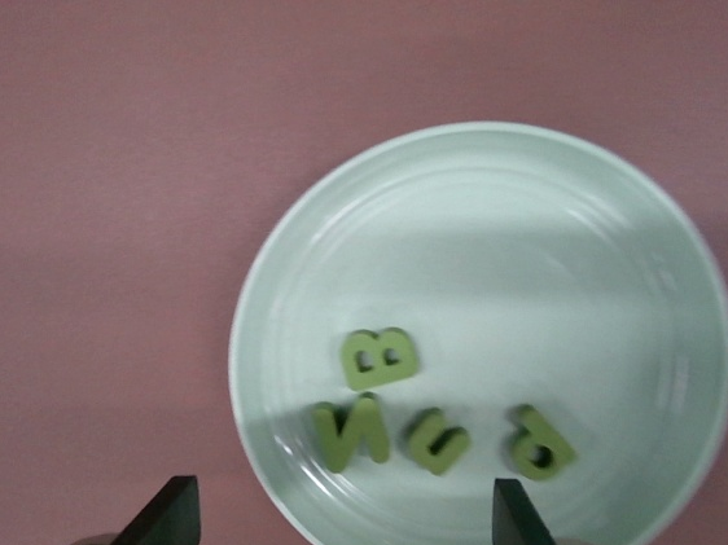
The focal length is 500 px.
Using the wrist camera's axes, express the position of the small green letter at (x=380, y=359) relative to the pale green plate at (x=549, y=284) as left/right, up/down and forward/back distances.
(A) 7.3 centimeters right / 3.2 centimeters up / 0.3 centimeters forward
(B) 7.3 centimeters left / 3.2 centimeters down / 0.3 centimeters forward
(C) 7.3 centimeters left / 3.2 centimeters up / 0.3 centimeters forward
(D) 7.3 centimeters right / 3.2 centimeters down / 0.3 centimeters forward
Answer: B
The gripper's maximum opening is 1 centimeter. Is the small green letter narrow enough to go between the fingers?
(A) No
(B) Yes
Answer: A
